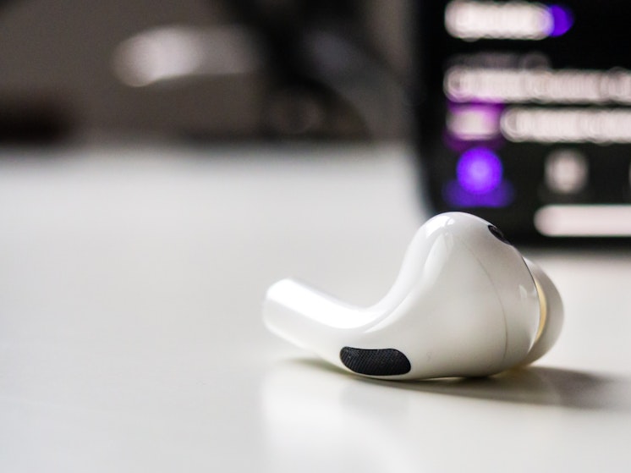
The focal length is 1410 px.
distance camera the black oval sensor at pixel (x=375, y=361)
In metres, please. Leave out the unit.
0.133

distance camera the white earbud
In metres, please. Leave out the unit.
0.130

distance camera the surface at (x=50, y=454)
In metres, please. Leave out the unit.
0.112

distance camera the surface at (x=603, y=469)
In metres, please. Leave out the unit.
0.110

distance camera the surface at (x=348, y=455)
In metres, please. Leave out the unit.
0.112

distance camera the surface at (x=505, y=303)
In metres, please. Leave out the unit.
0.128

